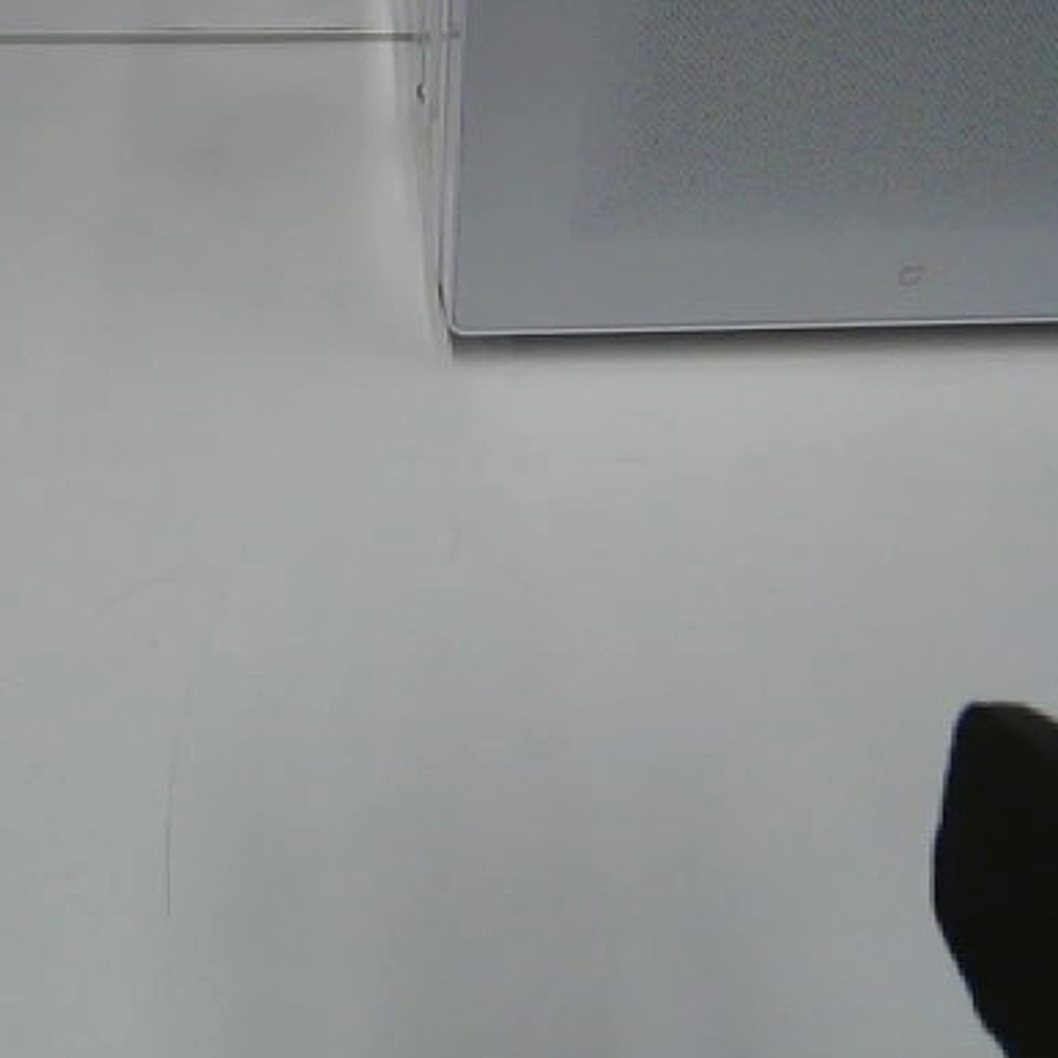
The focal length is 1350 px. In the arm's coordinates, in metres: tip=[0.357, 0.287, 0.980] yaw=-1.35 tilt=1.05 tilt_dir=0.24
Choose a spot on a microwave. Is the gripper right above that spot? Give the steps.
Microwave: at (856, 143)
Where the gripper would land: below the picture
Offset right in the picture ~ 0.154 m
Offset up in the picture ~ 0.357 m
Picture right, in the arm's axes = (cos(yaw), sin(yaw)) = (cos(-1.35), sin(-1.35)) = (0.219, -0.976)
Picture up, in the arm's axes = (-sin(yaw), cos(yaw)) = (0.976, 0.219)
Move = offset right * picture right + offset up * picture up = 0.154 * (0.219, -0.976) + 0.357 * (0.976, 0.219) = (0.382, -0.072) m
New position = tip + move = (0.357, 0.287) + (0.382, -0.072) = (0.739, 0.215) m
Distance to move = sqrt(0.382**2 + (-0.072)**2) = 0.389 m
Lined up (within 0.02 m)? 0.389 >= 0.02, so no
